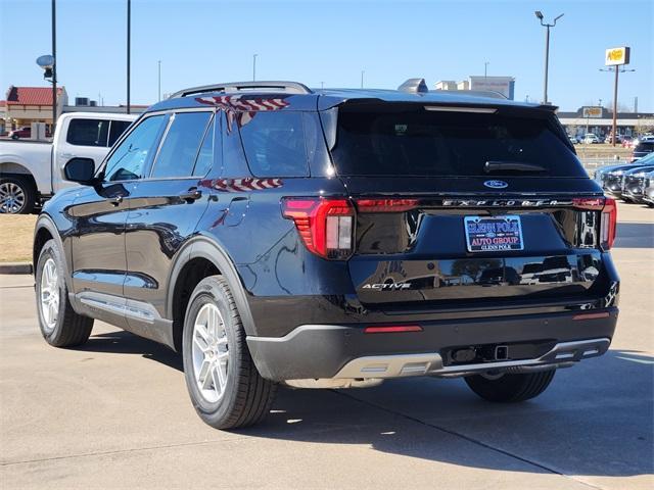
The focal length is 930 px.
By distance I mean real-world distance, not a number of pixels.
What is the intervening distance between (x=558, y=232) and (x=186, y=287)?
7.38ft

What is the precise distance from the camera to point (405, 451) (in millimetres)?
5023

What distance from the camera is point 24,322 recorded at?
8883mm

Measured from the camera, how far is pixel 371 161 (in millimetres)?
4781

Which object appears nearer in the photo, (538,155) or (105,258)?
(538,155)

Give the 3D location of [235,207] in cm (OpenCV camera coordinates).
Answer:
(-50, -20, 509)

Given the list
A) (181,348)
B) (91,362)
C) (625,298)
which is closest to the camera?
(181,348)

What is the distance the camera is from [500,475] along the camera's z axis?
4.66 metres

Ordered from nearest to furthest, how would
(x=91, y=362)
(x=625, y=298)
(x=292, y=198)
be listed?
1. (x=292, y=198)
2. (x=91, y=362)
3. (x=625, y=298)

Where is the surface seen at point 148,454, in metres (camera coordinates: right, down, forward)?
(-0.94, 1.10, 4.91)

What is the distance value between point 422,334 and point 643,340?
14.1 ft

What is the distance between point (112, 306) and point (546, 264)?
310cm

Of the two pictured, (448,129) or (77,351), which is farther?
(77,351)

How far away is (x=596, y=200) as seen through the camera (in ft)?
17.2

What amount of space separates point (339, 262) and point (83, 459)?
5.56 ft

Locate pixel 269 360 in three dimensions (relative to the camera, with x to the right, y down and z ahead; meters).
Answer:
(-0.30, 0.59, 4.78)

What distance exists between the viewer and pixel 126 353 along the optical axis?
7512 mm

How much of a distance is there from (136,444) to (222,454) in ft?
1.72

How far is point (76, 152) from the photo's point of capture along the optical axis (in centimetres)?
1720

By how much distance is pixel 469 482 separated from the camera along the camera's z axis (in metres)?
4.54

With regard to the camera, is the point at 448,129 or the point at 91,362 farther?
the point at 91,362

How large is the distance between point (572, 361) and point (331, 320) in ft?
4.88

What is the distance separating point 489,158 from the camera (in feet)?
16.7
